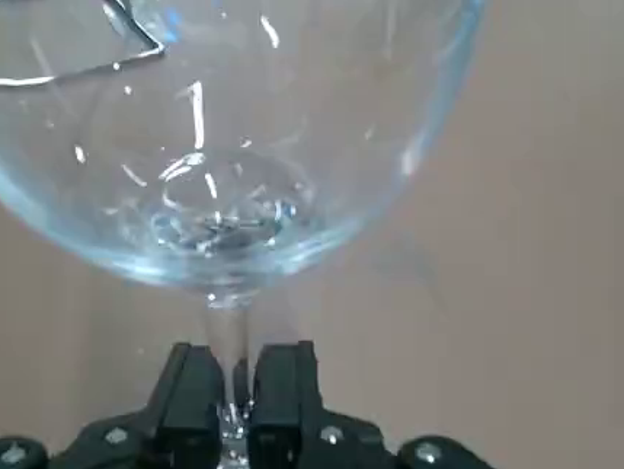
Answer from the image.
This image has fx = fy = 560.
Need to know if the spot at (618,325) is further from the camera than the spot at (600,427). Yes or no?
Yes

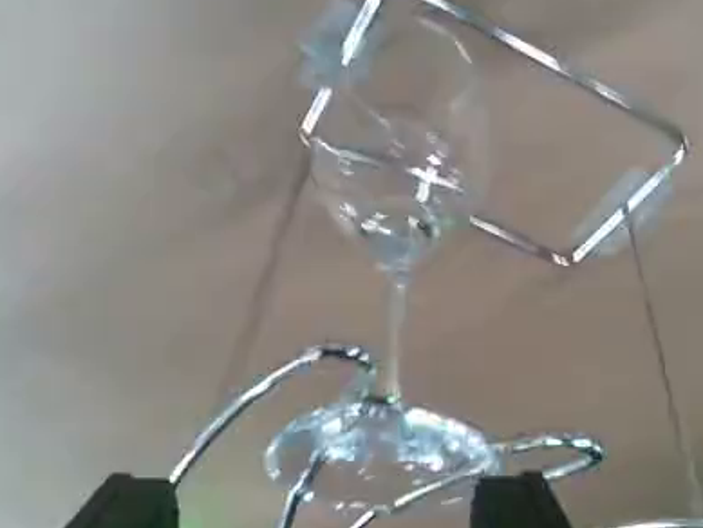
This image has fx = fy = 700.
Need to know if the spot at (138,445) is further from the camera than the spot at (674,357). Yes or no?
Yes

